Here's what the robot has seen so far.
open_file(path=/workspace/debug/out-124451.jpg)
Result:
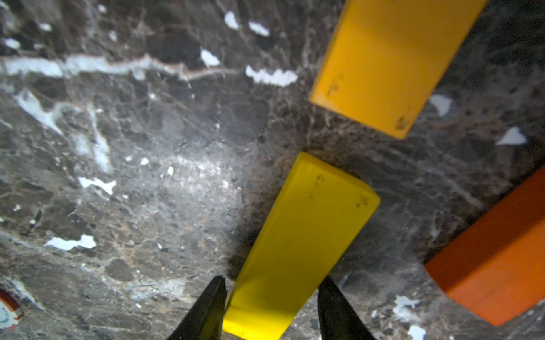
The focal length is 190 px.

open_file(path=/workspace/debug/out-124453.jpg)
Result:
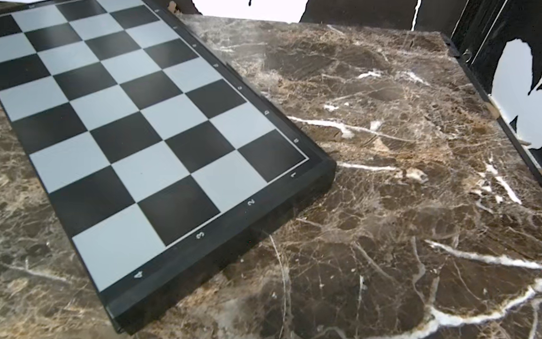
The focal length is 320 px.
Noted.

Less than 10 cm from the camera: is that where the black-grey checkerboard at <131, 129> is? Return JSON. {"answer": false}
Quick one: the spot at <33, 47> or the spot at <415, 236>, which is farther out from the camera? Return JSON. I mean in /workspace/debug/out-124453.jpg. {"answer": "spot at <33, 47>"}
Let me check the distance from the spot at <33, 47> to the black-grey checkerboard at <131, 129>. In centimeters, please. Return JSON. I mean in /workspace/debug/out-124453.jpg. {"answer_cm": 11.8}
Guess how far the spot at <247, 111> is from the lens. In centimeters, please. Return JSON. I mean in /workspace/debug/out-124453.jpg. {"answer_cm": 23.1}
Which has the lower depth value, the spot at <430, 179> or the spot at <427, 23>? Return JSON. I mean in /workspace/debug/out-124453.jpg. {"answer": "spot at <430, 179>"}
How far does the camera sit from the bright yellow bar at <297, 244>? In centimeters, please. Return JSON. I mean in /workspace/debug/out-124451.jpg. {"answer_cm": 7.2}
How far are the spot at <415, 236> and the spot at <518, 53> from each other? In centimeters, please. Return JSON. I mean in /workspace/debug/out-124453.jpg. {"answer_cm": 29.5}
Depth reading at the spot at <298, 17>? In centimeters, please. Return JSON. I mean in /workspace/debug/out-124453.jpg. {"answer_cm": 41.3}
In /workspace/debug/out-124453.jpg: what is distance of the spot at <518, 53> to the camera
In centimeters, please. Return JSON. {"answer_cm": 35.1}
